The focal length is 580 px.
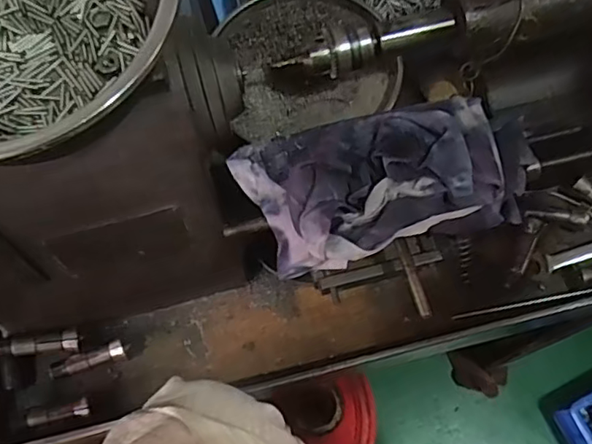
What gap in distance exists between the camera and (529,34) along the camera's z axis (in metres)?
0.392

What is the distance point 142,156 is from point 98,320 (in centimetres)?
24.1

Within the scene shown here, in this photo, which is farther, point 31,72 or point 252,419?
point 252,419

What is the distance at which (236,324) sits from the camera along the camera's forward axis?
0.561 m

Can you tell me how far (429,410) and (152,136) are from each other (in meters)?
0.966

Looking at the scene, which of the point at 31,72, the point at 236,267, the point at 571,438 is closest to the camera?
the point at 31,72

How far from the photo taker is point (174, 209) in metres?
0.421

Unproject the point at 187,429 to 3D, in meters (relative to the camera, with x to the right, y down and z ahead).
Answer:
(-0.069, 0.133, 0.372)

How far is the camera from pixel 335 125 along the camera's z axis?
1.247ft

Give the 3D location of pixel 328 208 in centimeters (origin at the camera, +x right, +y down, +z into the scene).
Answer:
(1.8, -0.7, 33.0)

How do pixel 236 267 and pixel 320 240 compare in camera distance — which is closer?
pixel 320 240

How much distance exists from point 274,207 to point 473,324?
0.281m

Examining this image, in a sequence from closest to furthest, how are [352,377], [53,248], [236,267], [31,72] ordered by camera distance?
1. [31,72]
2. [53,248]
3. [236,267]
4. [352,377]

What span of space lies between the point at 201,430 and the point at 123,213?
0.513 feet

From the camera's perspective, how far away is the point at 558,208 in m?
0.573

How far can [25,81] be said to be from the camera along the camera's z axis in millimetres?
327

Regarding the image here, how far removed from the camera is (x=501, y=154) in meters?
0.367

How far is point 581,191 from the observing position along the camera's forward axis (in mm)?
581

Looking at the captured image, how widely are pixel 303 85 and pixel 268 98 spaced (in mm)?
29

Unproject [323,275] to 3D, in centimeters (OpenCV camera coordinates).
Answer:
(1.9, 3.7, 39.9)

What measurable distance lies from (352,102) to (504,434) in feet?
3.046

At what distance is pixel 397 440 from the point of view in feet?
3.726
